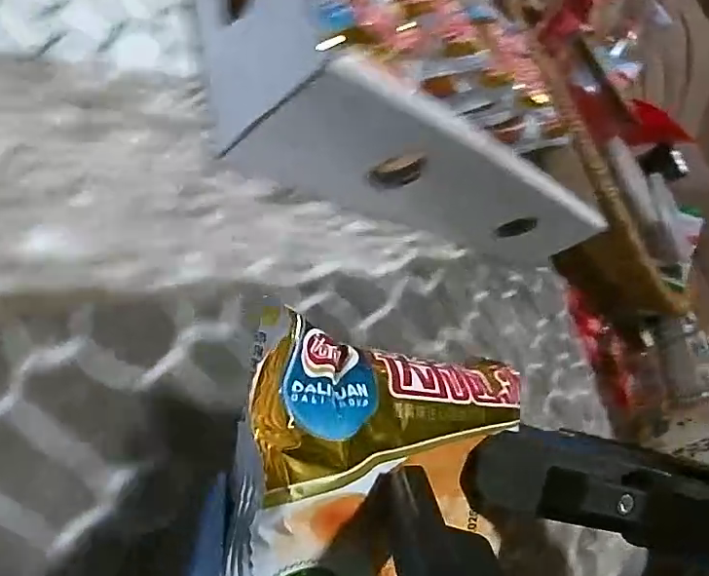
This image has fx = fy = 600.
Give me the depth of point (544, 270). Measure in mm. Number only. 429
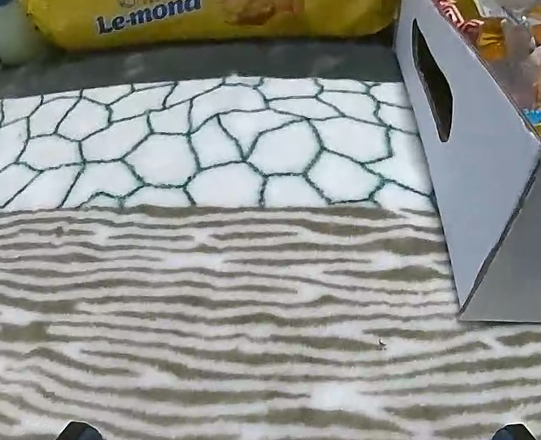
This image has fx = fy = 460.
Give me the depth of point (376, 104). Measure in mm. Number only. 206
